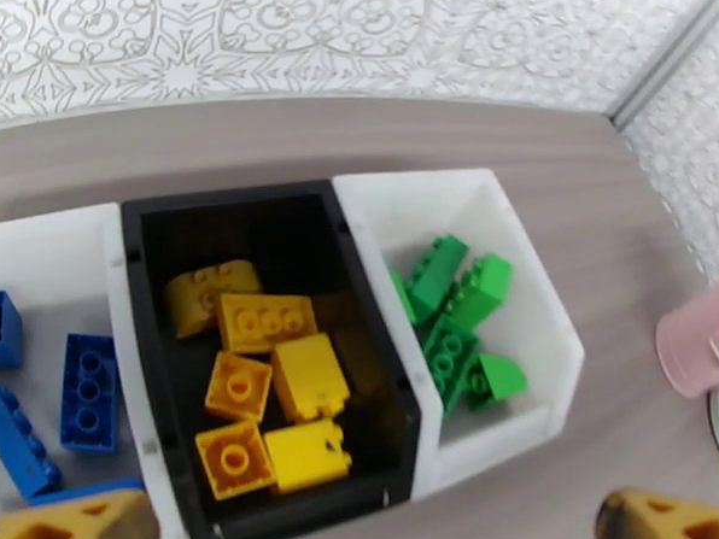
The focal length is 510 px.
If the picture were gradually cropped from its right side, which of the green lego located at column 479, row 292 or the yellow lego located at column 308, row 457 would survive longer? The yellow lego.
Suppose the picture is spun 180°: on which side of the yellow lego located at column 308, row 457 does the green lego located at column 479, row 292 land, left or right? Left.
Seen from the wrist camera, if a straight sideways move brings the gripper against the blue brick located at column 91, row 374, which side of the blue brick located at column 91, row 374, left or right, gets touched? Right.
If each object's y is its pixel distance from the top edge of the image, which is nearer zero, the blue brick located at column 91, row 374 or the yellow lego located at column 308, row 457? The blue brick.
